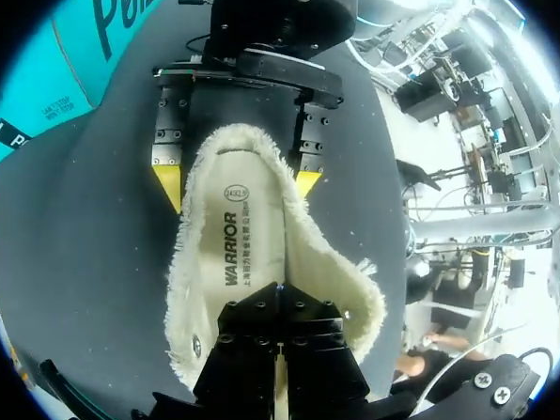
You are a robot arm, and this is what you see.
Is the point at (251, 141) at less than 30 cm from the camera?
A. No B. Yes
B
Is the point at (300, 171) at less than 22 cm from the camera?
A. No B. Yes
B
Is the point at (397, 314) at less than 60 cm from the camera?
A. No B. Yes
B
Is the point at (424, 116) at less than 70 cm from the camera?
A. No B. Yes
A
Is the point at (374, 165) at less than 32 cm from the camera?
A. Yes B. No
A
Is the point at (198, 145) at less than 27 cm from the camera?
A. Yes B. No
A
